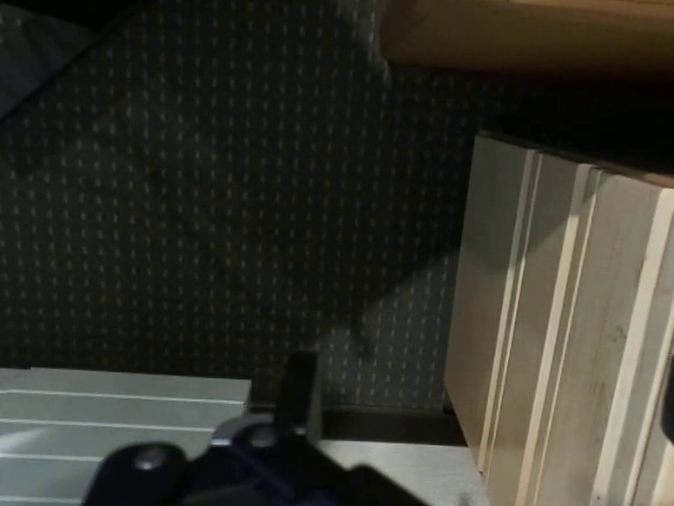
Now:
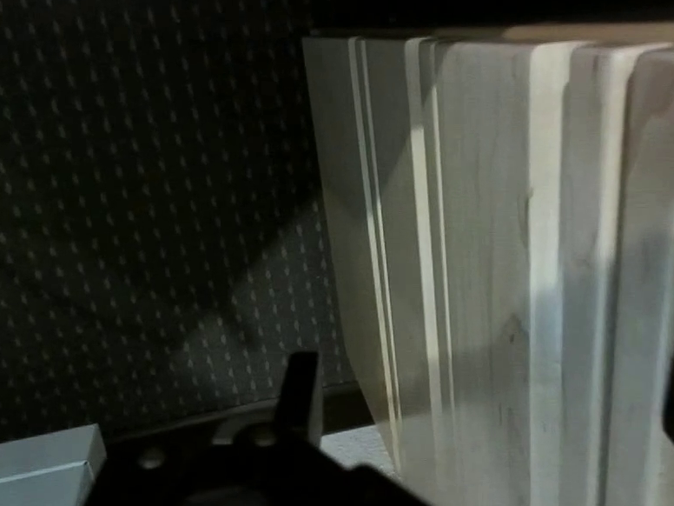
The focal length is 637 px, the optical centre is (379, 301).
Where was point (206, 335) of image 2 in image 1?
[334, 340]
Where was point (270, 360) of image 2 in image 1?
[377, 373]
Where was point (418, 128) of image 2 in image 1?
[575, 216]
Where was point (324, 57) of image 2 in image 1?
[498, 155]
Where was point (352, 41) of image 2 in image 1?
[530, 152]
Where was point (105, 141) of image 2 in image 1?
[307, 176]
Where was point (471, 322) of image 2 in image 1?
[585, 335]
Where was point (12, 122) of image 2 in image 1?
[248, 148]
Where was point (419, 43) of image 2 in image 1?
[589, 168]
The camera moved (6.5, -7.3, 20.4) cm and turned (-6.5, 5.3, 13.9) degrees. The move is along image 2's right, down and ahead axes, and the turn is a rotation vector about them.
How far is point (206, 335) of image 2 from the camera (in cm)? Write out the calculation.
Match in image 1: (334, 340)
Lens distortion: small
Without the rotation = (334, 340) rotated by (6.5, -5.3, -13.9) degrees = (277, 285)
Shift in x = 277 - 206 = 71 px
Pixels from centre = 277 - 379 = -102 px
Depth = (focal length * move right - pixels from centre * move ahead) / shift = (637 * 6.5 - (-102) * 20.4) / 71 = (4140.5 - (-2080.8)) / 71 = 6221.3 / 71 = 87.6 cm
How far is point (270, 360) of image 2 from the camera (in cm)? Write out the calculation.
Match in image 1: (377, 373)
Lens distortion: small
Without the rotation = (377, 373) rotated by (6.5, -5.3, -13.9) degrees = (327, 307)
Shift in x = 327 - 270 = 57 px
Pixels from centre = 327 - 379 = -52 px
Depth = (focal length * move right - pixels from centre * move ahead) / shift = (637 * 6.5 - (-52) * 20.4) / 57 = (4140.5 - (-1060.8)) / 57 = 5201.3 / 57 = 91.3 cm
